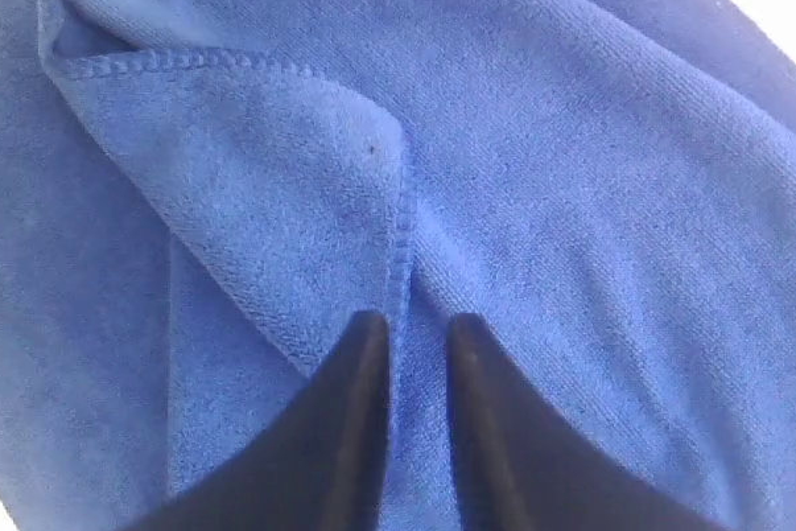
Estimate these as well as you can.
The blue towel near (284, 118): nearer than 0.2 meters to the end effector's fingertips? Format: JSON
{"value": true}

